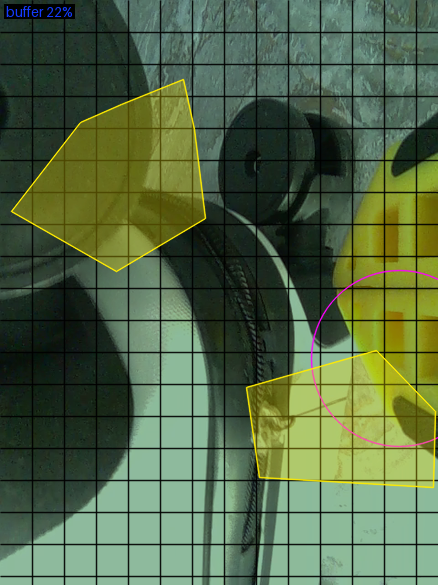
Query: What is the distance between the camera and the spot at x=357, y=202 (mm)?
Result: I'd say 181 mm.
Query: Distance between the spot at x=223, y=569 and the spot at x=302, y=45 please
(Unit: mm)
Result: Roughly 232 mm in a straight line.
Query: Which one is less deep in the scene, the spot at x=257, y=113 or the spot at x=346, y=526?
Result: The spot at x=257, y=113.
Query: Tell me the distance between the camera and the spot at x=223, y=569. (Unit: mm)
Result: It's roughly 104 mm from the lens.
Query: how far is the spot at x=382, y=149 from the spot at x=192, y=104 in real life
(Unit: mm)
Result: I'd say 140 mm.
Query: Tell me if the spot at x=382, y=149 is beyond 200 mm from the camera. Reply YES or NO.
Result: NO
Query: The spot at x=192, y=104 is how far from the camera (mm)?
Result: That's 248 mm.
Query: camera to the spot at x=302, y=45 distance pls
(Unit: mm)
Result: Somewhere near 187 mm.
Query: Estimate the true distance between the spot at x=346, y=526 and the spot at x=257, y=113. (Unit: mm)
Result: ~238 mm
